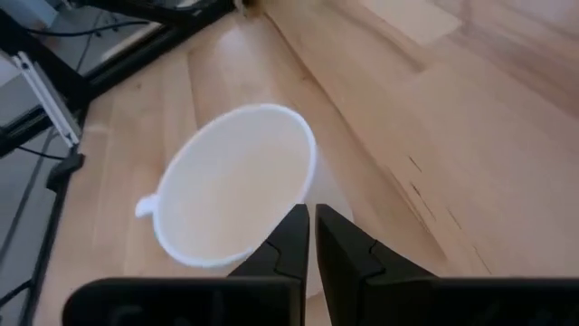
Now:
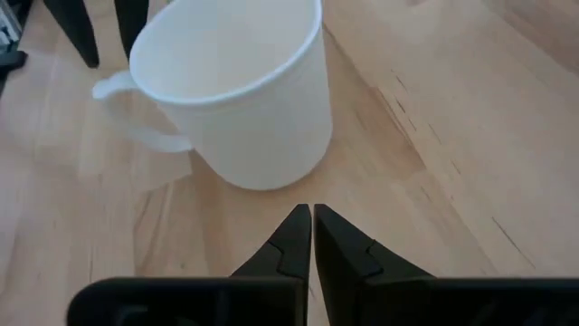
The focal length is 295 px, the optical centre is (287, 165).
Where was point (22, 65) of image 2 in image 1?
[81, 166]
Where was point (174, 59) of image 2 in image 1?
[187, 187]
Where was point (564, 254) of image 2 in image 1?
out of view
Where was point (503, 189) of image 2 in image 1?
hidden
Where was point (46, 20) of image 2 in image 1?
[99, 122]
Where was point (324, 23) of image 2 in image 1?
[332, 101]
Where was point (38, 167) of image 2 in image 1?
[93, 266]
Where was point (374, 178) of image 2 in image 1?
hidden
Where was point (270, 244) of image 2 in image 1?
on the gripper
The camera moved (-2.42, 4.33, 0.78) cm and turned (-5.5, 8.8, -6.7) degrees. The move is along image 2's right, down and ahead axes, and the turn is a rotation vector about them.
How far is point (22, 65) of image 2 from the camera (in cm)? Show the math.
In image 1: (81, 166)
Lens distortion: small
With the camera's turn undone = (81, 166) rotated by (5.5, -8.8, 6.7) degrees = (6, 105)
Shift in y = 105 − 65 = 40 px
Pixels from centre = 105 − 165 = -60 px
Depth = (focal length × move down − pixels from centre × move ahead) / shift = (295 × 4.33 − (-60) × 0.78) / 40 = (1277.35 − (-46.8)) / 40 = 1324.15 / 40 = 33.1 cm
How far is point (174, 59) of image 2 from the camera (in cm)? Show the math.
In image 1: (187, 187)
Lens distortion: small
With the camera's turn undone = (187, 187) rotated by (5.5, -8.8, 6.7) degrees = (133, 144)
Shift in y = 144 − 59 = 85 px
Pixels from centre = 144 − 165 = -21 px
Depth = (focal length × move down − pixels from centre × move ahead) / shift = (295 × 4.33 − (-21) × 0.78) / 85 = (1277.35 − (-16.38)) / 85 = 1293.73 / 85 = 15.2 cm
